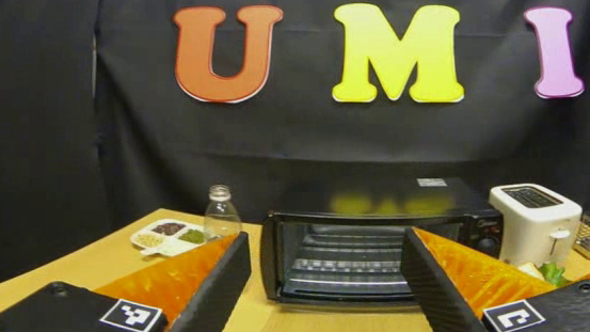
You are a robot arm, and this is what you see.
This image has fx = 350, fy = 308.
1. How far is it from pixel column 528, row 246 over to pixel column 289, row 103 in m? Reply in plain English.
The estimated distance from pixel column 289, row 103 to pixel column 528, row 246 is 0.655 meters.
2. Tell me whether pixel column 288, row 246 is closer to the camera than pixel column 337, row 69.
yep
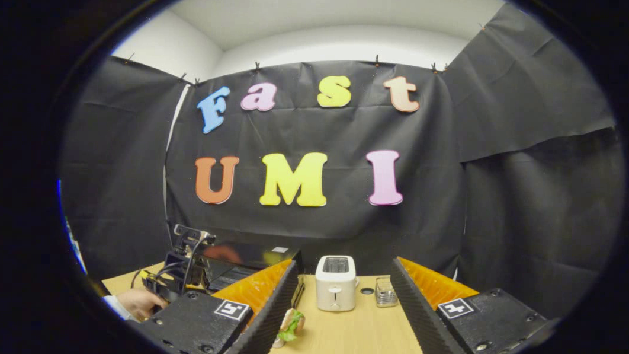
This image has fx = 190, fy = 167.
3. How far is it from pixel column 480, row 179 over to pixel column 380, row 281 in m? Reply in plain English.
The estimated distance from pixel column 380, row 281 to pixel column 480, row 179 is 0.659 meters.
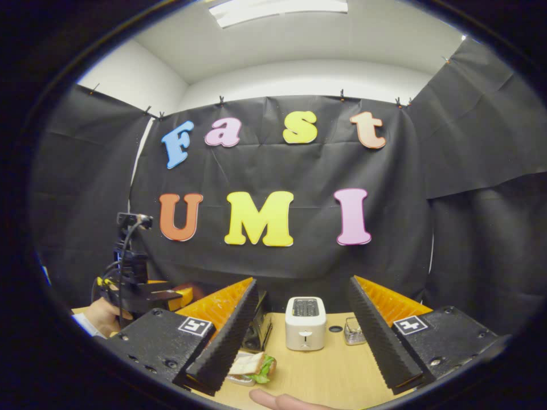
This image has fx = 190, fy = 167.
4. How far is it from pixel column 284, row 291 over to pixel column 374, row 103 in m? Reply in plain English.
The estimated distance from pixel column 374, row 103 to pixel column 284, row 291 is 1.333 meters.
